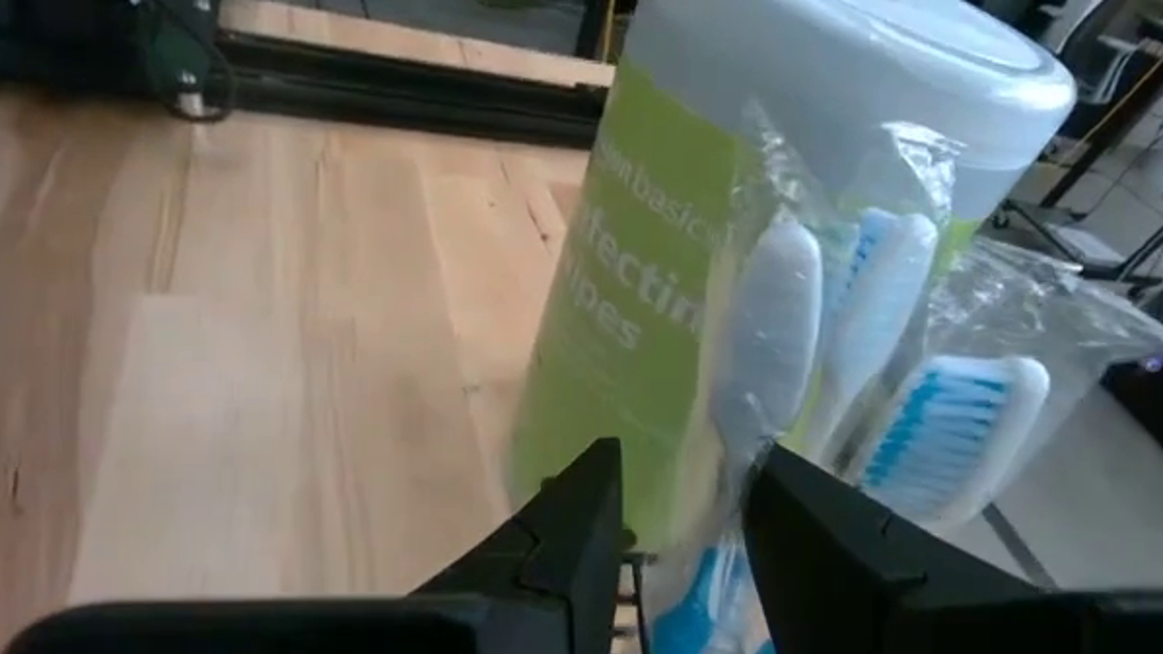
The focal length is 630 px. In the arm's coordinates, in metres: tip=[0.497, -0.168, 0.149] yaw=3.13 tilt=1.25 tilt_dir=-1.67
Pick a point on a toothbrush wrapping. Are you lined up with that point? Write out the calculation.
Toothbrush wrapping: at (722, 522)
Where the gripper would land if it went straight down: (690, 458)
Offset right in the image ≈ 0.006 m
Offset up in the image ≈ -0.010 m
Image right, in the arm's axes = (cos(yaw), sin(yaw)) = (cos(3.13), sin(3.13)) = (-1.000, 0.012)
Image up, in the arm's axes = (-sin(yaw), cos(yaw)) = (-0.012, -1.000)
Move = offset right * image right + offset up * image up = 0.006 * (-1.000, 0.012) + (-0.010) * (-0.012, -1.000) = (-0.006, 0.010) m
New position = tip + move = (0.497, -0.168) + (-0.006, 0.010) = (0.491, -0.158) m
Length of the move = sqrt((-0.006)^2 + 0.010^2) = 0.012 m
Lined up (within 0.02 m)? 0.012 < 0.02, so yes
